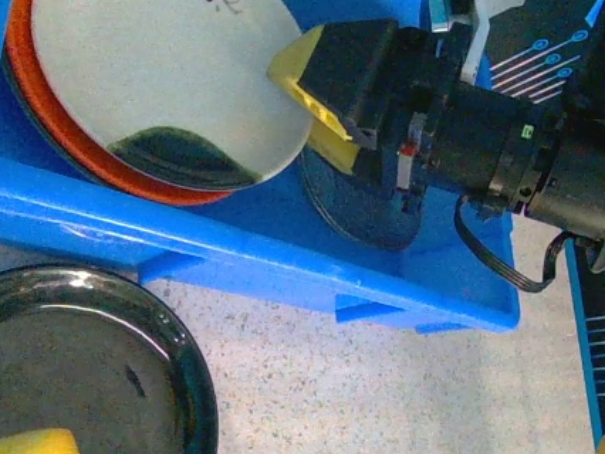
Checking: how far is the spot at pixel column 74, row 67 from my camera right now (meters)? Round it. Maybe 0.27 m.
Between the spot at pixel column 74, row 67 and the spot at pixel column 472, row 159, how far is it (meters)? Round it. Close to 0.20 m.
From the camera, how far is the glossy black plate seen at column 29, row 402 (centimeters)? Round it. The depth is 24 cm.
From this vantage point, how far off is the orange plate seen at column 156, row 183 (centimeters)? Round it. The depth is 28 cm.
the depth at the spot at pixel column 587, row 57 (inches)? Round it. Roughly 10 in from the viewpoint.
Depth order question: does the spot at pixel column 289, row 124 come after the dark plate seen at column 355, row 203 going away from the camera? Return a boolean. false
